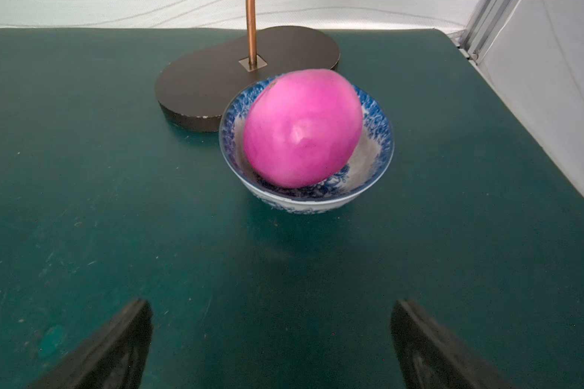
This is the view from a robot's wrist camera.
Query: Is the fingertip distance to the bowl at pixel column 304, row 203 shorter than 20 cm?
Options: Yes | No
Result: Yes
